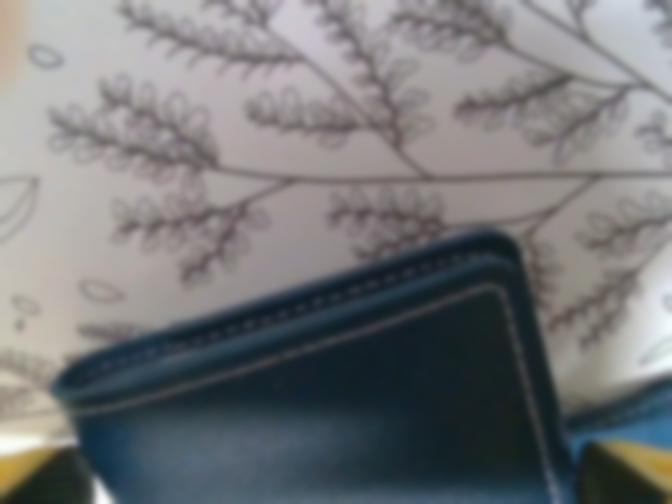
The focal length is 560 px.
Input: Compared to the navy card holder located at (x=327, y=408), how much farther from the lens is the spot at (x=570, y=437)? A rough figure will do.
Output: Relative to the navy card holder located at (x=327, y=408), the spot at (x=570, y=437) is further back by 2 centimeters.
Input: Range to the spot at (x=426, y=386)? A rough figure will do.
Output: The depth of the spot at (x=426, y=386) is 8 centimeters.
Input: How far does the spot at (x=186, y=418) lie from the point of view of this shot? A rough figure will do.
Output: The spot at (x=186, y=418) is at a depth of 8 centimeters.
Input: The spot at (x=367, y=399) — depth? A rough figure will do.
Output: The estimated depth of the spot at (x=367, y=399) from the camera is 8 centimeters.
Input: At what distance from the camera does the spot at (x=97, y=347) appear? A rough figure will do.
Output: The photo places the spot at (x=97, y=347) at a depth of 10 centimeters.
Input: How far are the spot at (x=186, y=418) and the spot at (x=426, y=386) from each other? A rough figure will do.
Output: In the real scene, the spot at (x=186, y=418) and the spot at (x=426, y=386) are separated by 4 centimeters, point to point.
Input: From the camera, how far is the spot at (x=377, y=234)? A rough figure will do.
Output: Measured from the camera, the spot at (x=377, y=234) is 9 centimeters away.
